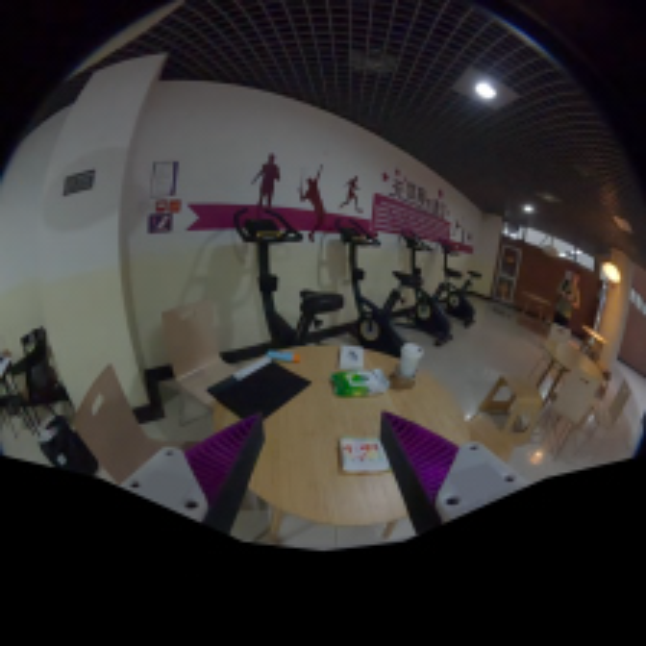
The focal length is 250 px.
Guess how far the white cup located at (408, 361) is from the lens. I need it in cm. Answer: 96.5 centimetres
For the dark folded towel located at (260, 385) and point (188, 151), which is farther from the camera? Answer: point (188, 151)
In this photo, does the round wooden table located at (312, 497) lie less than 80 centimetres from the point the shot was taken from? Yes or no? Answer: yes
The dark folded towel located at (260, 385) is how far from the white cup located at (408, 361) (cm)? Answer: 57.7 centimetres
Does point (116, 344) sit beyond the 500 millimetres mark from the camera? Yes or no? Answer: yes
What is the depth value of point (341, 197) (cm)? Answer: 260.8 centimetres
